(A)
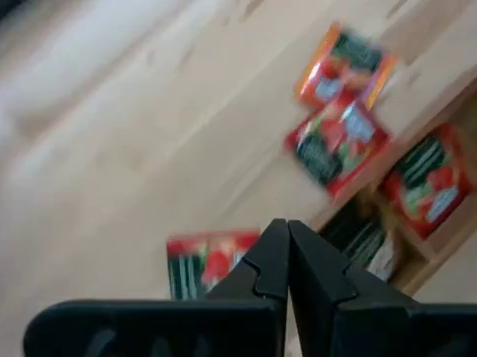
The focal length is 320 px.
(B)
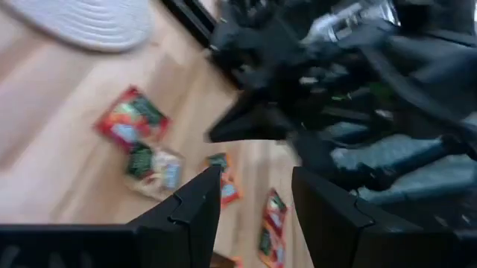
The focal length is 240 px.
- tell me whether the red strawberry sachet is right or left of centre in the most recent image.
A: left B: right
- A
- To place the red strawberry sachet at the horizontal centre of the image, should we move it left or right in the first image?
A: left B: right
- A
